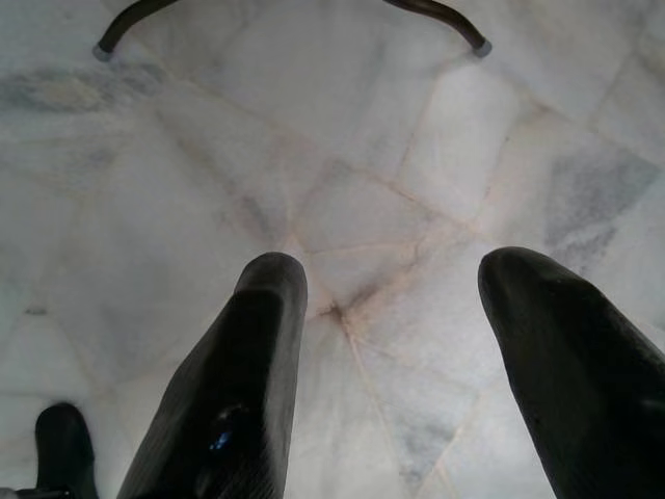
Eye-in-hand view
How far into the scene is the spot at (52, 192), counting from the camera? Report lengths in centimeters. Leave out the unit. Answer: 64.6
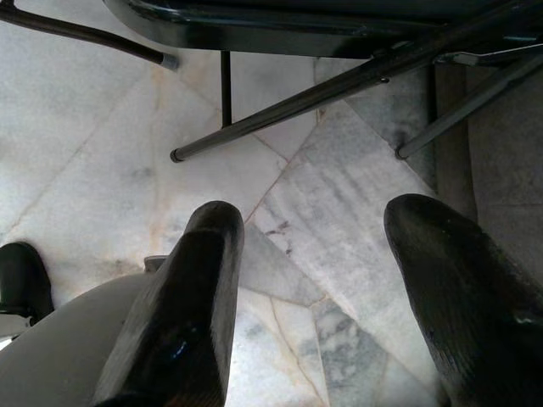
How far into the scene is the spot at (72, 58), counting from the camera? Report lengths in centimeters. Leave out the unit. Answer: 59.9
